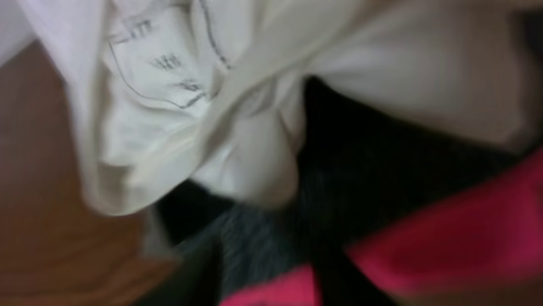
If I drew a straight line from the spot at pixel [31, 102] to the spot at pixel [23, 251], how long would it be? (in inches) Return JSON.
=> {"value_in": 7.1}
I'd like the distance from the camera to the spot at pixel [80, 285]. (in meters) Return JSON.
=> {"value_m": 0.265}
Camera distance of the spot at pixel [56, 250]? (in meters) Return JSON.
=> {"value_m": 0.287}
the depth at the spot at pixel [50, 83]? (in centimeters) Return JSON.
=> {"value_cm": 33.3}
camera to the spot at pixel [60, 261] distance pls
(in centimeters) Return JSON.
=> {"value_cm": 28.1}
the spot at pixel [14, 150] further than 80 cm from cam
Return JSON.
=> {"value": false}
